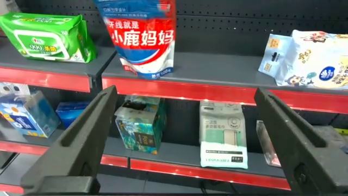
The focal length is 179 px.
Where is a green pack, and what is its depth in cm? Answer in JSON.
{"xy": [46, 38], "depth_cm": 42.9}
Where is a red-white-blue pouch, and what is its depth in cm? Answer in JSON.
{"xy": [141, 41], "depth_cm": 37.4}
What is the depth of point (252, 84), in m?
0.41
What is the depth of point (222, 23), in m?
0.61
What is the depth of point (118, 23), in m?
0.36
